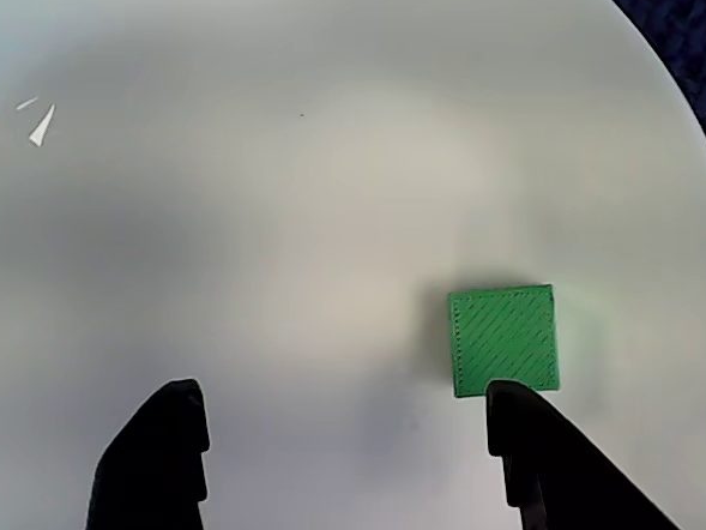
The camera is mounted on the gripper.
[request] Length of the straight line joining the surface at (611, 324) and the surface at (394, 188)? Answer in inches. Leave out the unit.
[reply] 2.5
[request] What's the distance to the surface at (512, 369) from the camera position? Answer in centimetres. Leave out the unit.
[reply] 13.2
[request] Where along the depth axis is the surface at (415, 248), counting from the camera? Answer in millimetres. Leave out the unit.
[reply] 158
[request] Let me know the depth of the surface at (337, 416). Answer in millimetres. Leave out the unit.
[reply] 156
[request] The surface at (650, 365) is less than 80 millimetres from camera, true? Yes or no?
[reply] No.
